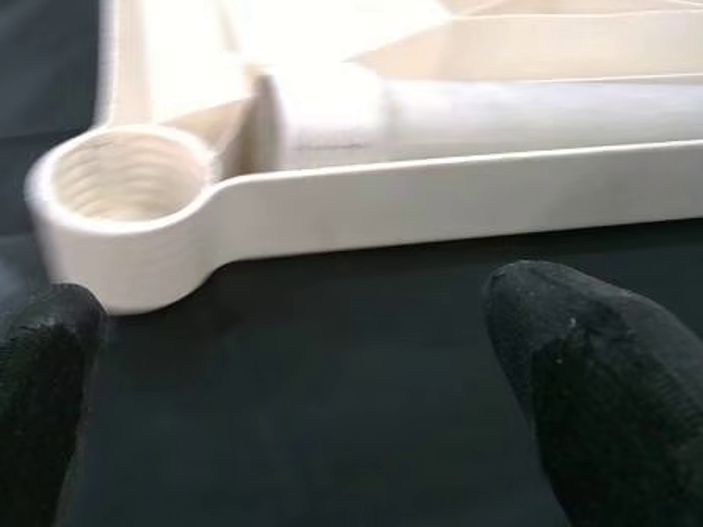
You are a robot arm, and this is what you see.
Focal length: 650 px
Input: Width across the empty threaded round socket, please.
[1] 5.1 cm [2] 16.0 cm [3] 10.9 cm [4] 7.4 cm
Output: [1]
